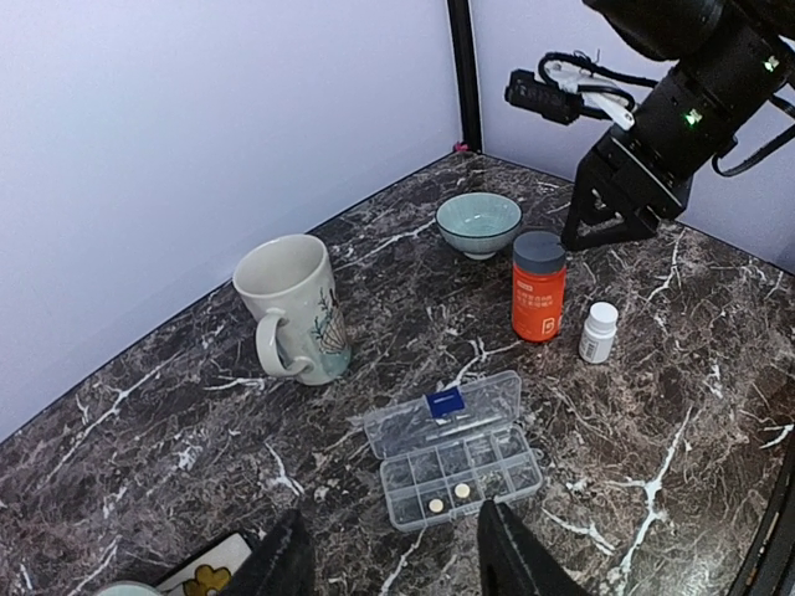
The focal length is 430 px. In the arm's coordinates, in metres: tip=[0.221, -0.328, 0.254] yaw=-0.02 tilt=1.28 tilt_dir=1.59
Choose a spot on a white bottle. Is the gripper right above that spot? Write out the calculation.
White bottle: pixel (600, 325)
Going straight down, the gripper lands: below the picture
Error right in the picture ≈ 0.173 m
Error up in the picture ≈ 0.228 m
Picture right, in the arm's axes = (cos(yaw), sin(yaw)) = (cos(-0.02), sin(-0.02)) = (1.000, -0.020)
Picture up, in the arm's axes = (-sin(yaw), cos(yaw)) = (0.020, 1.000)
Move = error right × picture right + error up × picture up = 0.173 × (1.000, -0.020) + 0.228 × (0.020, 1.000) = (0.178, 0.225) m
Target = tip + move = (0.221, -0.328) + (0.178, 0.225) = (0.399, -0.103) m
Length of the move = √(0.178² + 0.225²) = 0.287 m
Lined up (within 0.02 m)? 0.287 ≥ 0.02, so no
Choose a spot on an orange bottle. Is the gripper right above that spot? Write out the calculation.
Orange bottle: pixel (539, 253)
Going straight down, the gripper lands: below the picture
Error right in the picture ≈ 0.121 m
Error up in the picture ≈ 0.274 m
Picture right, in the arm's axes = (cos(yaw), sin(yaw)) = (cos(-0.02), sin(-0.02)) = (1.000, -0.020)
Picture up, in the arm's axes = (-sin(yaw), cos(yaw)) = (0.020, 1.000)
Move = error right × picture right + error up × picture up = 0.121 × (1.000, -0.020) + 0.274 × (0.020, 1.000) = (0.126, 0.272) m
Target = tip + move = (0.221, -0.328) + (0.126, 0.272) = (0.347, -0.056) m
Length of the move = √(0.126² + 0.272²) = 0.300 m
Lined up (within 0.02 m)? 0.300 ≥ 0.02, so no
